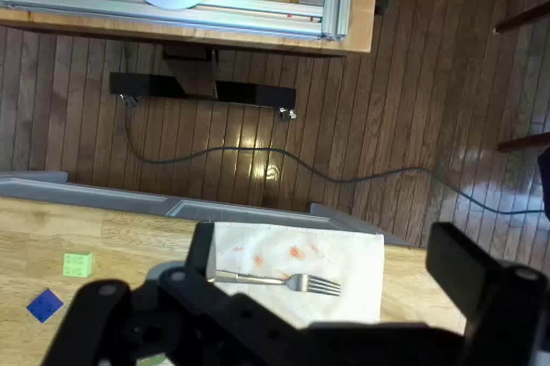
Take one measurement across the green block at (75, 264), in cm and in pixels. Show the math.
True size ≈ 3.9 cm
Opposite edges: (63, 264), (91, 265)
Apparent size = sqrt((91 - 63)^2 + (265 - 264)^2) = 28 px
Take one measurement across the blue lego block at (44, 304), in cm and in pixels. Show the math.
True size ≈ 4.3 cm
Opposite edges: (33, 316), (55, 295)
Apparent size = sqrt((55 - 33)^2 + (316 - 295)^2) = 30 px
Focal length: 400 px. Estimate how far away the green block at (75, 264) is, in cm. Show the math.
Distance from the camera = focal length * true size / apparent size = 400 * 3.9 / 28 = 55.7 cm
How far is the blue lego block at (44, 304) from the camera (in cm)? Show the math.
Distance from the camera = focal length * true size / apparent size = 400 * 4.3 / 30 = 57.3 cm
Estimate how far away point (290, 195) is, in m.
1.48
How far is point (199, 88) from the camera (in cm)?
110.5
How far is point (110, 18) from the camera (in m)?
0.61
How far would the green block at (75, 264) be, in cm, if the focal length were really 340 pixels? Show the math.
Distance from the camera = focal length * true size / apparent size = 340 * 3.9 / 28 = 47.4 cm
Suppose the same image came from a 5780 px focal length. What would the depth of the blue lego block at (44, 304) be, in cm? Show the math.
Distance from the camera = focal length * true size / apparent size = 5780 * 4.3 / 30 = 828.5 cm
